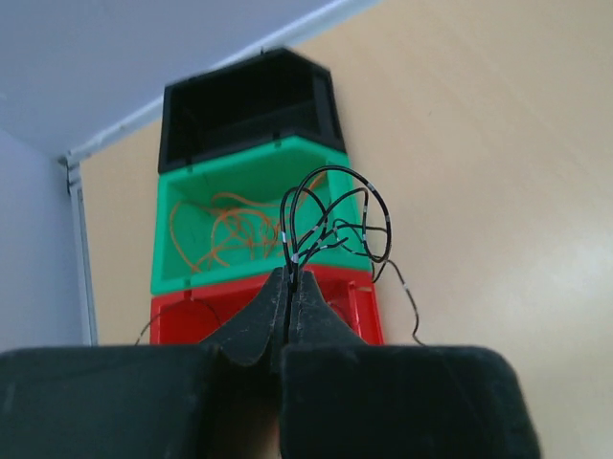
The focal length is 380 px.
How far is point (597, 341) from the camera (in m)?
0.281
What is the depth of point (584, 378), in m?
0.275
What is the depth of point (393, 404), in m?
0.031
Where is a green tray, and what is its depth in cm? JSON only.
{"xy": [261, 172], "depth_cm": 36.0}
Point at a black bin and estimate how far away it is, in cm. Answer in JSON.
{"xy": [271, 96], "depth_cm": 43.0}
